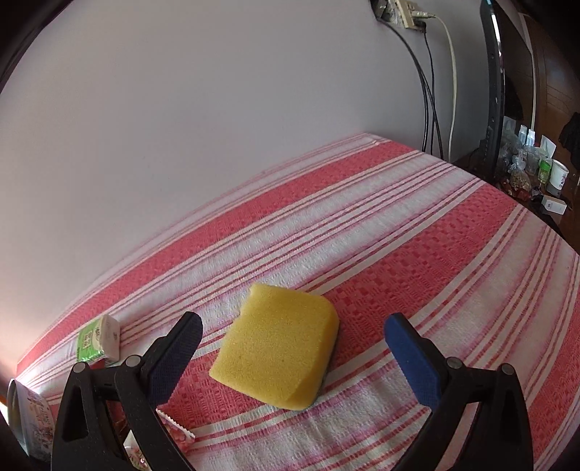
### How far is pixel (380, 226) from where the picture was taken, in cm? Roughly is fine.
About 18 cm.

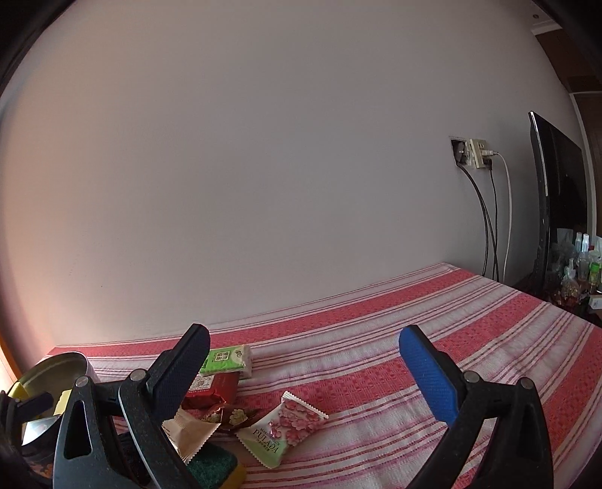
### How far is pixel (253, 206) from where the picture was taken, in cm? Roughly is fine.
About 40 cm.

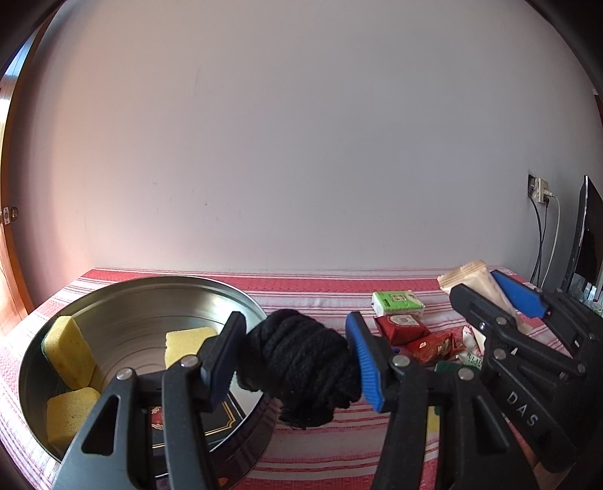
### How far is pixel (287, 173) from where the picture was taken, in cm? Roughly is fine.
About 40 cm.

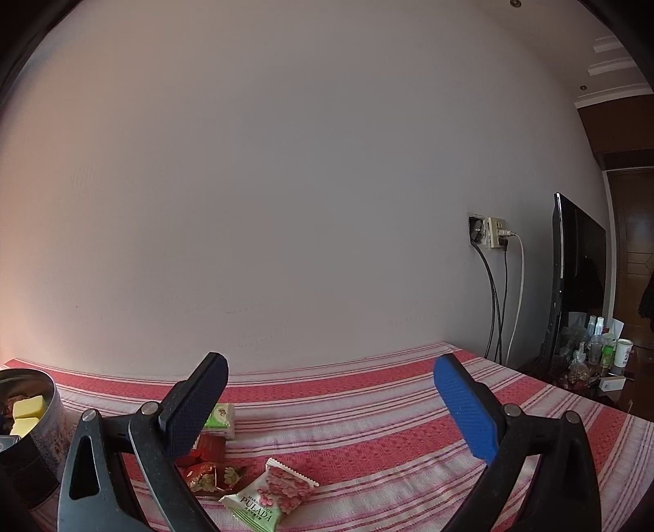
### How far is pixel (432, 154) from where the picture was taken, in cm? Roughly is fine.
About 51 cm.

